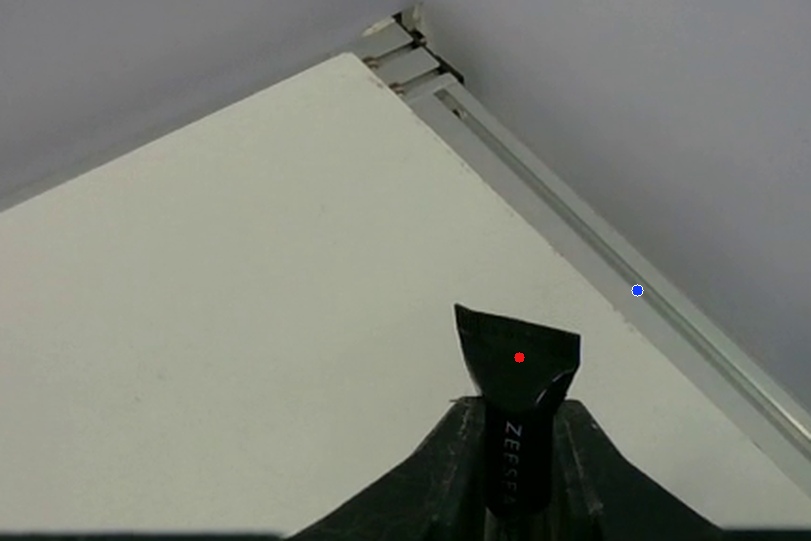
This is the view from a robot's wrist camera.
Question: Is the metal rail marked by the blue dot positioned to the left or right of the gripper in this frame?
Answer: Relative to my fingers, the metal rail marked by the blue dot is on my right.

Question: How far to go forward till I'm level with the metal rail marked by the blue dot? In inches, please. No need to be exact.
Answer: Along the tool axis, the metal rail marked by the blue dot sits beyond the tool tip by 7 in.

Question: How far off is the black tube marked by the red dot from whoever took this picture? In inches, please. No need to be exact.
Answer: From where the picture was taken, the black tube marked by the red dot is about 6 in away.

